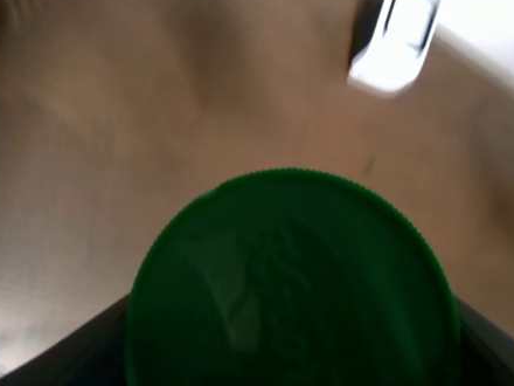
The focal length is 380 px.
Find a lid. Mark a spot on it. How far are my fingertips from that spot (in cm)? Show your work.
Where the fingertips would meet: pixel (281, 310), depth: about 9.5 cm
Lid: pixel (291, 294), depth: about 7.6 cm
Ahead = object depth - fingertip depth = 7.6 - 9.5 = -1.9 cm
Right of the fingertips: about 0.2 cm
Down from the fingertips: about -1.0 cm
Total distance = sqrt(ahead^2 + right^2 + down^2) = sqrt((-1.9)^2 + 0.2^2 + (-1.0)^2) = 2.2 cm
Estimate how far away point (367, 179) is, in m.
0.528
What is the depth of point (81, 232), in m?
0.364
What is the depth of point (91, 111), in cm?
37.9
